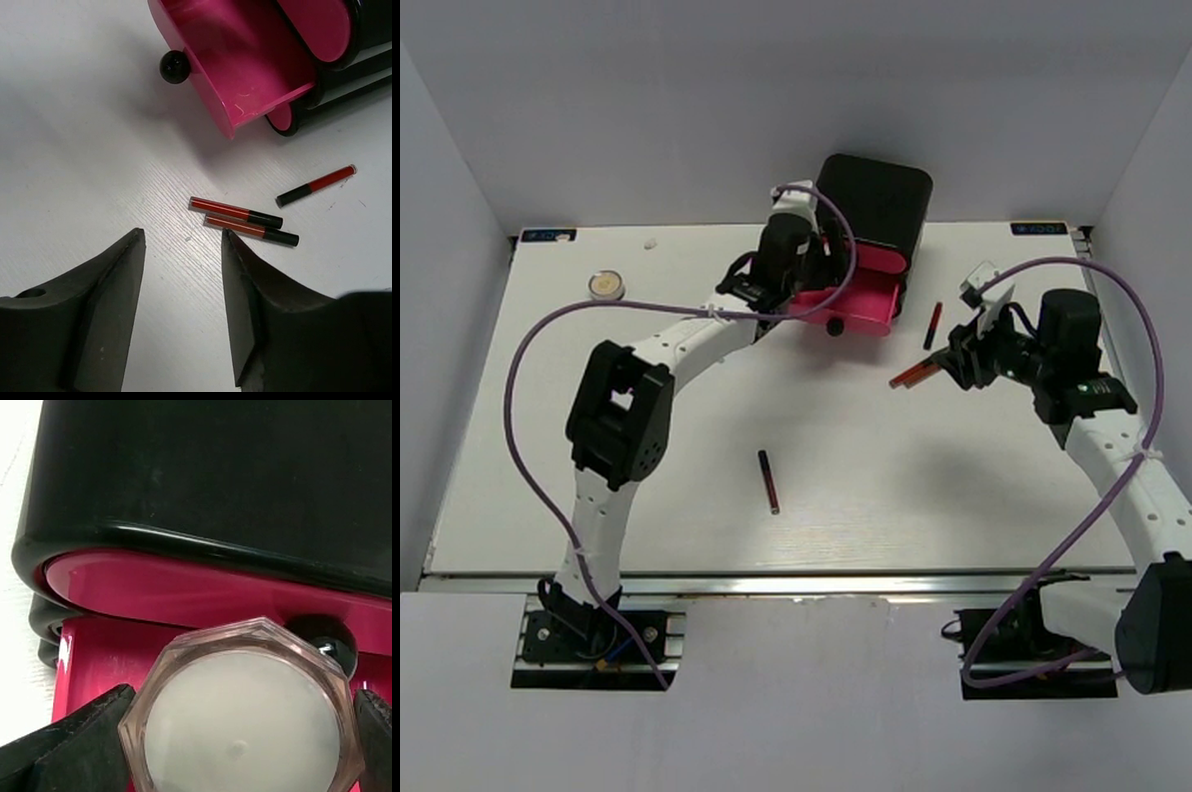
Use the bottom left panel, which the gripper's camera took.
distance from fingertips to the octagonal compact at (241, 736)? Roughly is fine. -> 1in away.
